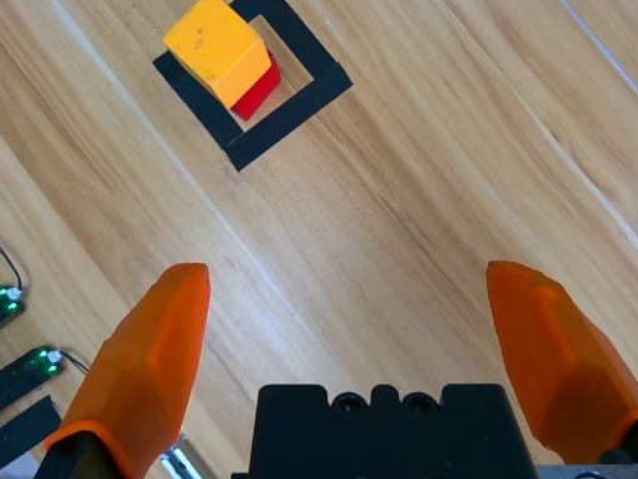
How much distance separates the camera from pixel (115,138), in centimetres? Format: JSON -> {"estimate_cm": 34.9}
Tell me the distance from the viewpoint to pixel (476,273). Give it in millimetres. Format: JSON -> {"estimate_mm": 333}
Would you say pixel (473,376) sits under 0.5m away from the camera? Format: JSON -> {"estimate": true}
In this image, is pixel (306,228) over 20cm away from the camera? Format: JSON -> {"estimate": true}
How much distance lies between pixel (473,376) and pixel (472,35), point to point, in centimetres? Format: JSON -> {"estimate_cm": 23.9}
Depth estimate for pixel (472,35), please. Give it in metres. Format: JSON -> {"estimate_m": 0.344}
